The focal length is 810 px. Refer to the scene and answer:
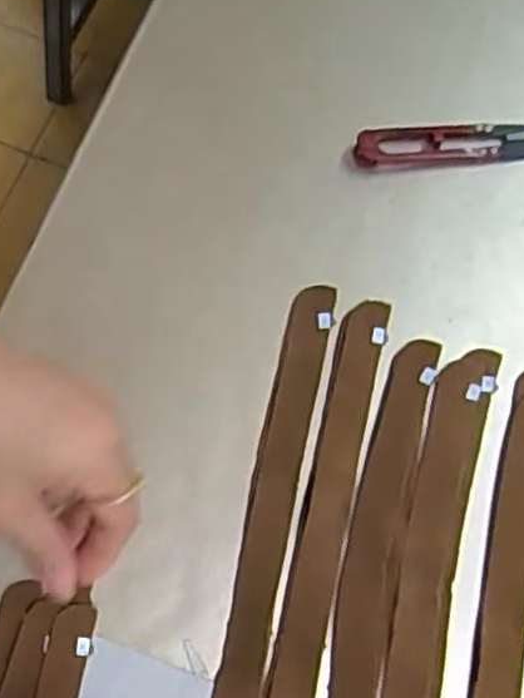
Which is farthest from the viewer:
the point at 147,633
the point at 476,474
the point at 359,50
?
the point at 359,50

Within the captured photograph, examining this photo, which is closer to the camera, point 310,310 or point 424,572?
point 424,572

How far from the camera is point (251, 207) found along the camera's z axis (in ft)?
1.353

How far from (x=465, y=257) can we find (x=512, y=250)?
2.3 cm

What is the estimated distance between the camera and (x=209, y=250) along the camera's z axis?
401mm

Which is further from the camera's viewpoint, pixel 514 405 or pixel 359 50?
pixel 359 50

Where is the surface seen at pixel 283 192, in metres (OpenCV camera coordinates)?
(0.009, -0.075, 0.418)

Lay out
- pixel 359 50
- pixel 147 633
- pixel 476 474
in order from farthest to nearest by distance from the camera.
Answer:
pixel 359 50
pixel 476 474
pixel 147 633

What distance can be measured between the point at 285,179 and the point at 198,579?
0.202 meters

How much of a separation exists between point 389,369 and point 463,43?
189mm

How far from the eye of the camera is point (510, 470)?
1.228 ft

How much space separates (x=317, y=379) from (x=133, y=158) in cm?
14.5

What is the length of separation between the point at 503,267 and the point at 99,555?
0.238m

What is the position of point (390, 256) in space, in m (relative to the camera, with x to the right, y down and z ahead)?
(0.060, -0.042, 0.411)

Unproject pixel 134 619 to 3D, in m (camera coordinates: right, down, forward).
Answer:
(-0.054, 0.116, 0.330)

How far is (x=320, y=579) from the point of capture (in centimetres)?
34.2

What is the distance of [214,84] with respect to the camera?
43.7cm

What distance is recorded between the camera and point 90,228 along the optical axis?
400 millimetres

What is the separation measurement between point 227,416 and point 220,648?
104 millimetres

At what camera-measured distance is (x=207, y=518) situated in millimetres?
348

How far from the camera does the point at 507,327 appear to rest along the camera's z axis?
15.80 inches

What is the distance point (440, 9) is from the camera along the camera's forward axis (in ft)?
1.544

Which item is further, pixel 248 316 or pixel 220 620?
pixel 248 316
